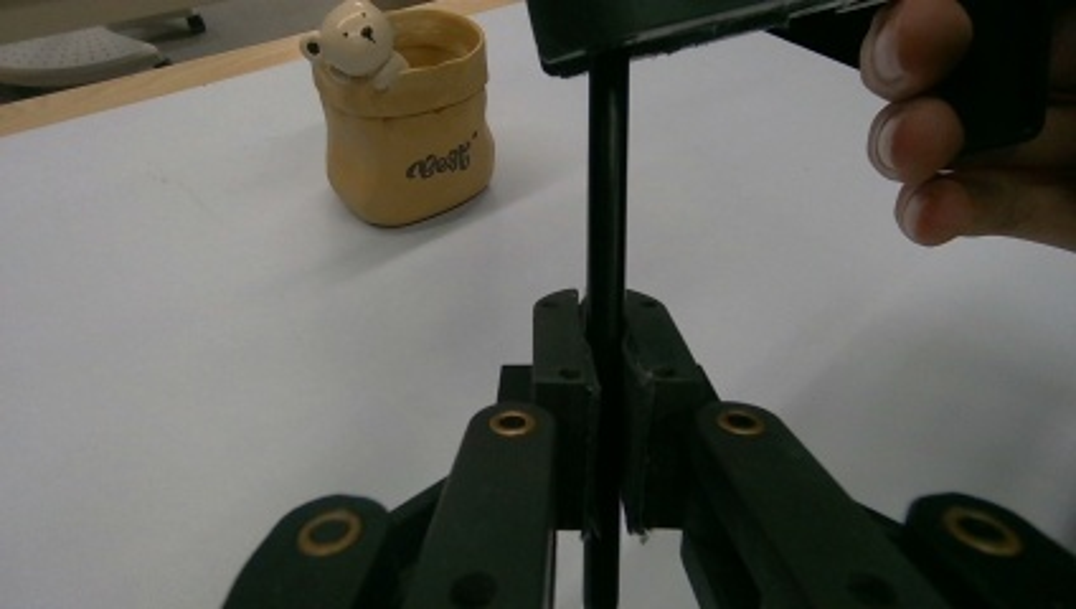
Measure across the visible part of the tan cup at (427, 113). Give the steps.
Real size ≈ 7.0 cm
Edges: (329, 128), (482, 105)
Size in the image = √((482 - 329)² + (128 - 105)²) = 155 px
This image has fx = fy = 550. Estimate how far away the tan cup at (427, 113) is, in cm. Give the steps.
Depth = focal length × real size / size in the image = 550 × 7.0 / 155 = 24.8 cm
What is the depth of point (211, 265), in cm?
25.6
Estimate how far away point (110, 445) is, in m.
0.19
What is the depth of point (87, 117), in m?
0.34
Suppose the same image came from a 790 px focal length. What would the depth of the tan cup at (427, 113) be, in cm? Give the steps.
Depth = focal length × real size / size in the image = 790 × 7.0 / 155 = 35.7 cm
